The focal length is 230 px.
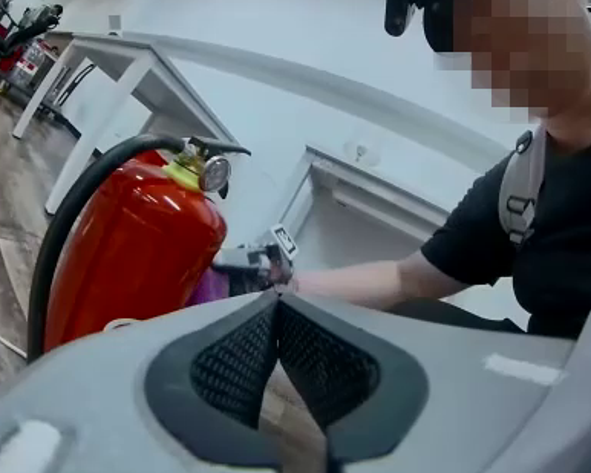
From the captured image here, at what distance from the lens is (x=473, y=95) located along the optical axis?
1.153 metres

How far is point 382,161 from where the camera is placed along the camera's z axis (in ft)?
4.459

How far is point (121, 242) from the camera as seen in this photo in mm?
151

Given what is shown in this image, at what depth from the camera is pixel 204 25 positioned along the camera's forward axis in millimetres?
1506

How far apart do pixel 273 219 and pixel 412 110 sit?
3.828 ft

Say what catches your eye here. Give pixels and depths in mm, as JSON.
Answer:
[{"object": "small gauge", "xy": [215, 164], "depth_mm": 188}]

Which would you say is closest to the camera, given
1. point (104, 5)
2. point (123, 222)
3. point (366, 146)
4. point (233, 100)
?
point (123, 222)

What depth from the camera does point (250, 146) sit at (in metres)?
1.496

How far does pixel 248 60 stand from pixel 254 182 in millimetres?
1082

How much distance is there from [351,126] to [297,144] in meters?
0.381

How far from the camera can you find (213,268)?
288mm

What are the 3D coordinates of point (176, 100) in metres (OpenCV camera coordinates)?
(-0.568, -0.632, 0.887)

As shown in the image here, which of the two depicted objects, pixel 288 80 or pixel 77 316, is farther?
pixel 288 80

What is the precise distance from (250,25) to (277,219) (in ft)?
6.003

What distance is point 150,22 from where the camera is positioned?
64.46 inches

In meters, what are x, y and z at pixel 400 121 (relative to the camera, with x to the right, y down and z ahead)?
(0.714, -0.727, 1.348)

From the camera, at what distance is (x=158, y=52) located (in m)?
0.578

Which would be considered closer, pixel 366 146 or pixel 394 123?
pixel 366 146
